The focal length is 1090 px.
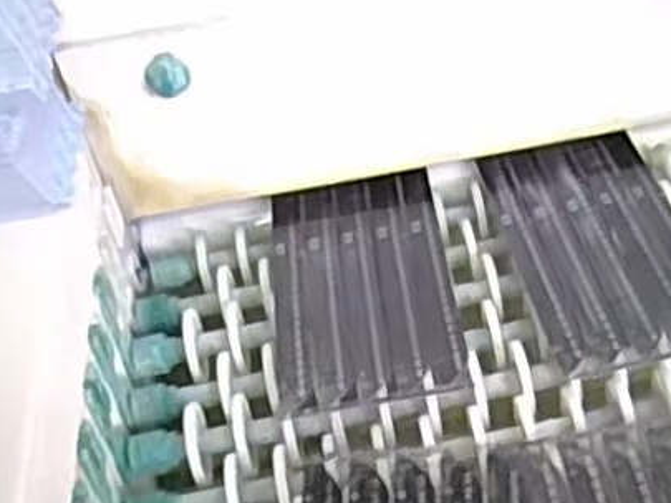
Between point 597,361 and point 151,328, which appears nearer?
point 597,361

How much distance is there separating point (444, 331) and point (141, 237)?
0.229 m

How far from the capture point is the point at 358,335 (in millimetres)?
573

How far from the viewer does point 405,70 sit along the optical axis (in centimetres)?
70.1

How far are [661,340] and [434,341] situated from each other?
0.116 meters

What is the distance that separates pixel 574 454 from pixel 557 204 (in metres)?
0.180

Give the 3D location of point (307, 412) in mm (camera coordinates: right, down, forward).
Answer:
(-14, 80, 544)

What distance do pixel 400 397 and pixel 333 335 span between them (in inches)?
2.13

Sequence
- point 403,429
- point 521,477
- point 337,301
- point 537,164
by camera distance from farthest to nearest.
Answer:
point 537,164
point 337,301
point 403,429
point 521,477

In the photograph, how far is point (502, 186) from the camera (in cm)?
65.1

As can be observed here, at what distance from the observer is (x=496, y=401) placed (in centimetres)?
55.4

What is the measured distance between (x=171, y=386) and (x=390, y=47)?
0.259 m

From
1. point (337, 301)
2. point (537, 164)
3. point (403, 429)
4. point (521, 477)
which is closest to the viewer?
point (521, 477)

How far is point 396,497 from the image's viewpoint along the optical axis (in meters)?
0.466

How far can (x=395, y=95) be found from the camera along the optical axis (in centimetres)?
69.7

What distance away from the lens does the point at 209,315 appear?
2.103ft

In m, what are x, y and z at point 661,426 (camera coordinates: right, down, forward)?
(0.151, 0.081, 0.495)

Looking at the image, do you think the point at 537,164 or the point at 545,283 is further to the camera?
the point at 537,164

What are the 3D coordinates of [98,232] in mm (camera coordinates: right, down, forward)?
(-127, -10, 602)

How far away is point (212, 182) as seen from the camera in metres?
0.658

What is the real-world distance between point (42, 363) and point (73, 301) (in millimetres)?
72

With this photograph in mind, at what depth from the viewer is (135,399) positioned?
59.1cm

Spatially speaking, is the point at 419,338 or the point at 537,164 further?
the point at 537,164
